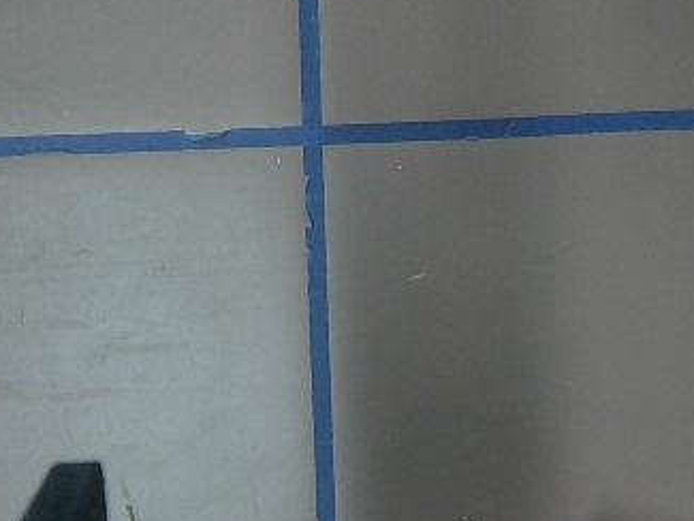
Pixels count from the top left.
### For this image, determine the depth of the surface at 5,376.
51.0cm.

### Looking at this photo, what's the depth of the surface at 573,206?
50.5cm.

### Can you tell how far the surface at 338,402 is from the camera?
51.7cm.

